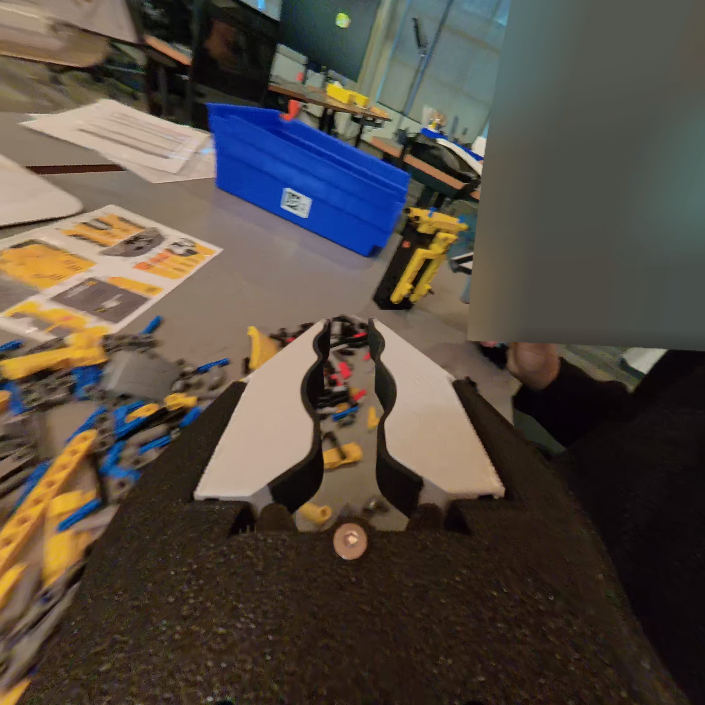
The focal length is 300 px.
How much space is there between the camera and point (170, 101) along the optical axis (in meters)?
1.72

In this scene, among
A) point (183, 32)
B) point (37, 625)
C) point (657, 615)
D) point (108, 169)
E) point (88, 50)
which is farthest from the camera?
point (183, 32)

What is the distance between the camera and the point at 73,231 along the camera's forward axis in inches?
11.03

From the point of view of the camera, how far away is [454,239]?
0.31m

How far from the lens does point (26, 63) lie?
2626 mm

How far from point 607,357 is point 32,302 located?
340.7 cm

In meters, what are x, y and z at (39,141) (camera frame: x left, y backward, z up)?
(0.397, -0.375, 0.267)

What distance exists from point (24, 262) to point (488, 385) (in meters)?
0.45

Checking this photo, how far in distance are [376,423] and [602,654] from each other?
19.7cm

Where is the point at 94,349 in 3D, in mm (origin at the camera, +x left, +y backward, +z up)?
(169, -194, 2)

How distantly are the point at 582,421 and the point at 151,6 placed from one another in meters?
2.75

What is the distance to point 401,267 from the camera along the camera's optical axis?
1.116 feet

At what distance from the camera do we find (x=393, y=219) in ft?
1.39

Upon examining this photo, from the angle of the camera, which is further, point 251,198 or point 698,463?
point 251,198

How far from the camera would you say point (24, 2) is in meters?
0.20

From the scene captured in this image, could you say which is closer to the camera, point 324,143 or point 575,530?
point 575,530

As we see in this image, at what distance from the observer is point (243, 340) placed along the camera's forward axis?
0.852ft

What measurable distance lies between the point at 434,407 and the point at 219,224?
0.40 metres

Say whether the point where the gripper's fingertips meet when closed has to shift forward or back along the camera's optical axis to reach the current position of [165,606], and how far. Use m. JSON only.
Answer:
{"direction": "back", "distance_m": 0.108}

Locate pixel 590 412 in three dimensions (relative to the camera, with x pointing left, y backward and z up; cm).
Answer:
(-27.7, -34.4, -7.0)

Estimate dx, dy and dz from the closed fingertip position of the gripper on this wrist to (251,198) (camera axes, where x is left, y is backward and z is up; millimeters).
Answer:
(158, -310, 227)

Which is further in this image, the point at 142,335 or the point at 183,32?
the point at 183,32

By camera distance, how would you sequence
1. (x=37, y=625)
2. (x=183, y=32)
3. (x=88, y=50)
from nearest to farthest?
(x=37, y=625) < (x=88, y=50) < (x=183, y=32)

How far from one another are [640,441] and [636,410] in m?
0.03

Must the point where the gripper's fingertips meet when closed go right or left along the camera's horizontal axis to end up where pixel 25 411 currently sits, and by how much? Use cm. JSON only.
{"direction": "left", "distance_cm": 17.8}

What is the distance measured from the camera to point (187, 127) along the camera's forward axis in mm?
620

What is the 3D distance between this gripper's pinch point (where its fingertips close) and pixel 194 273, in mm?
227
